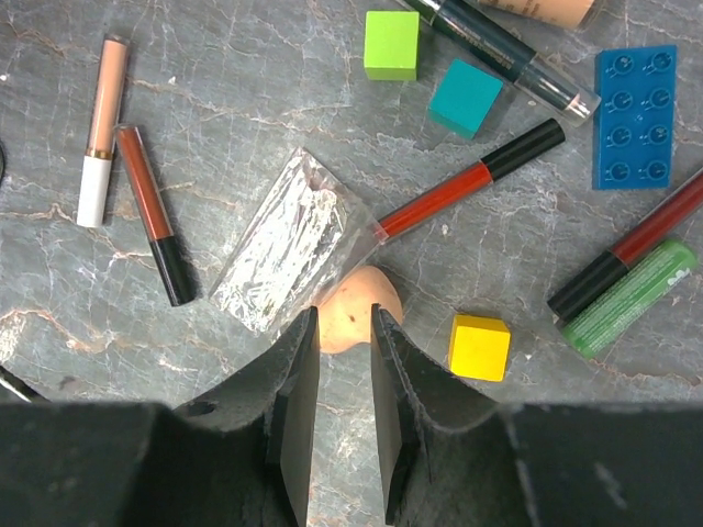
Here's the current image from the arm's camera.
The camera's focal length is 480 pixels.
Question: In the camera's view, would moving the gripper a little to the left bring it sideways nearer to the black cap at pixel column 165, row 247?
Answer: yes

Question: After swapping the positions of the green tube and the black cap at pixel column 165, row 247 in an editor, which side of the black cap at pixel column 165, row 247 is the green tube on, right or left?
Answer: left

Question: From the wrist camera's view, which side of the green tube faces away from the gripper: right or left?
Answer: right

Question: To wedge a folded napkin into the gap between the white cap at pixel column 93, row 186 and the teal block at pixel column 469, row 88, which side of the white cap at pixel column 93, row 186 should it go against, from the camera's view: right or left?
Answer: right

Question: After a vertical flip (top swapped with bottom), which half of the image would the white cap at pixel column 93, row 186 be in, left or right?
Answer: left

